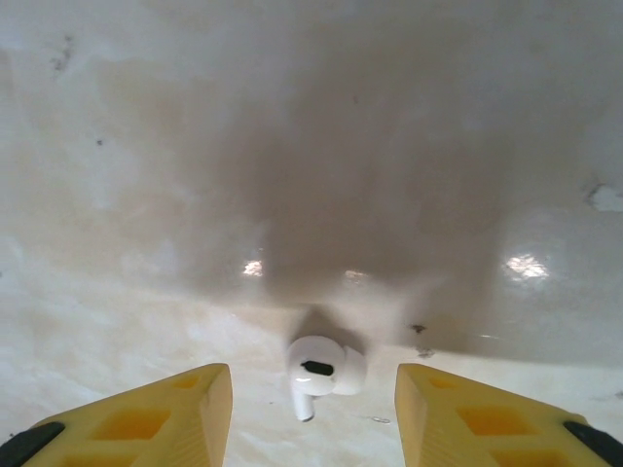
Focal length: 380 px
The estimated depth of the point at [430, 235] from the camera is 3.5 in.
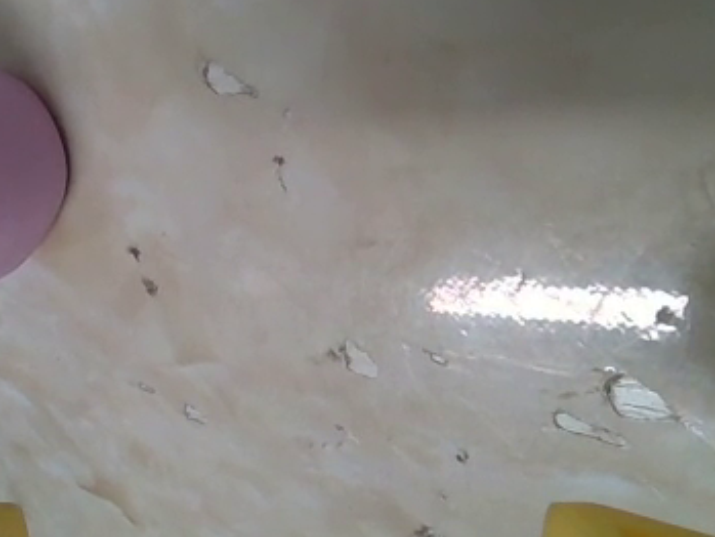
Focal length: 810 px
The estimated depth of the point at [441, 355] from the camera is 5.3 in.
